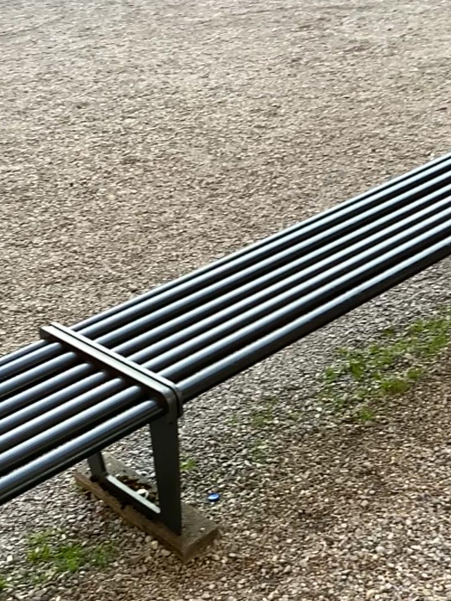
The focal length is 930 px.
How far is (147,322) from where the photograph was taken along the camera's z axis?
95.1 inches

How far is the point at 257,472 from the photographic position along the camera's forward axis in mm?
2562

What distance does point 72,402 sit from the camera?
2.12 meters

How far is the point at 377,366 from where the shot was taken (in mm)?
2960

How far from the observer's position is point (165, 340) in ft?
7.57

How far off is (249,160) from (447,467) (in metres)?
2.80

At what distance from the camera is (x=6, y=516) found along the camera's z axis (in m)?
2.52

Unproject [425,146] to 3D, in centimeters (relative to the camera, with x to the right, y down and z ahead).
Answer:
(105, -81, 492)

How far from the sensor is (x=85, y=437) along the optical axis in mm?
1987

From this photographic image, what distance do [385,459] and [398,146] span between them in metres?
2.74

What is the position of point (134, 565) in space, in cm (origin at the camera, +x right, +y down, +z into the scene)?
(-23, 66, 230)

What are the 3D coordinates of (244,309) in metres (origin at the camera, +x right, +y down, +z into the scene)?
(0.05, 0.02, 2.41)

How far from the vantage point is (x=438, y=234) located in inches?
108

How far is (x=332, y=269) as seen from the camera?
2.56 metres
